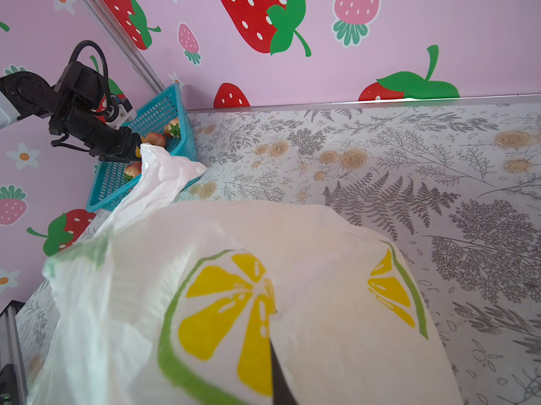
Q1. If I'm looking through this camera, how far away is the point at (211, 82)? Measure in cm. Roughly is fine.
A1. 63 cm.

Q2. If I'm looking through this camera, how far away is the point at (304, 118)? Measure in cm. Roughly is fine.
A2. 48 cm.

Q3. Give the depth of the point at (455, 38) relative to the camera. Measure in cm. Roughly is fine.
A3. 34 cm.

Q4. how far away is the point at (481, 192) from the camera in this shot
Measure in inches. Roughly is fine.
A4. 11 in.

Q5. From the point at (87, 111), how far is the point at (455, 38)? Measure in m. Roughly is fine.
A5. 0.63 m.

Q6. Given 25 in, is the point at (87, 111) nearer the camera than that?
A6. Yes.

